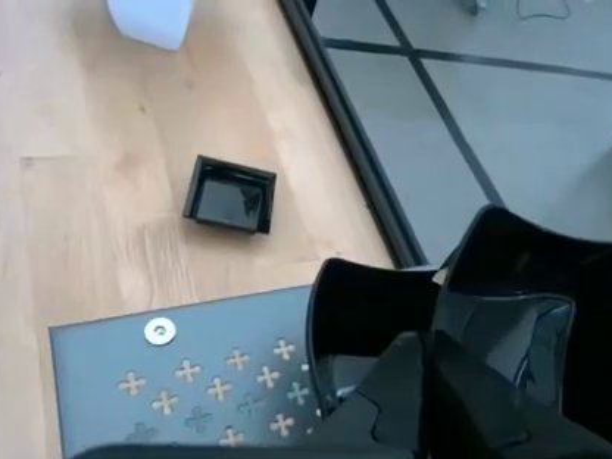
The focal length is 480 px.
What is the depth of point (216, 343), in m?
0.16
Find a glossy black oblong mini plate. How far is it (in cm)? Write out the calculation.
Position in the image: (231, 190)
Endpoints: (190, 187), (270, 205)
Size in pixels = sqrt((270 - 190)^2 + (205 - 187)^2) = 82 px
Real size: about 6.1 cm
Depth = focal length * real size / size in pixels = 480 * 6.1 / 82 = 35.7 cm
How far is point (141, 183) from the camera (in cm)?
35.6
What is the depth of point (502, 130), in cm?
216.4
